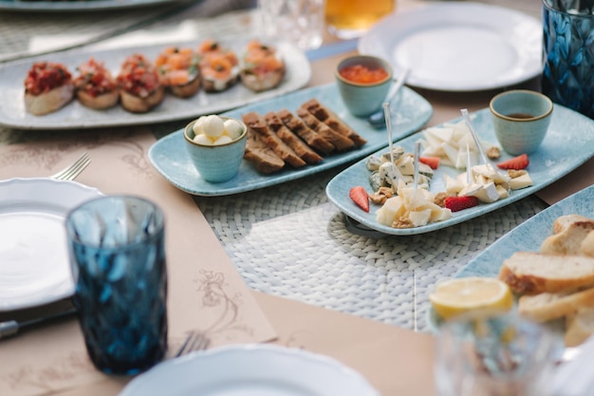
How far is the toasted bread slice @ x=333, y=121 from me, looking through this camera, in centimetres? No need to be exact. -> 117 cm
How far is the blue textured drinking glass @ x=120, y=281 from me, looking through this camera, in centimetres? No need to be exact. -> 85 cm
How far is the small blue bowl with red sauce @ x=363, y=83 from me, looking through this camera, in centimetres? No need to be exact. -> 123 cm
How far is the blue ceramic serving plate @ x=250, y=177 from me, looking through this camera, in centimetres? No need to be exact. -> 112 cm
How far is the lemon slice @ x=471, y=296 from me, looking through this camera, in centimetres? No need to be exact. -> 89 cm
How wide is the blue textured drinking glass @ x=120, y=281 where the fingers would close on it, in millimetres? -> 68 mm
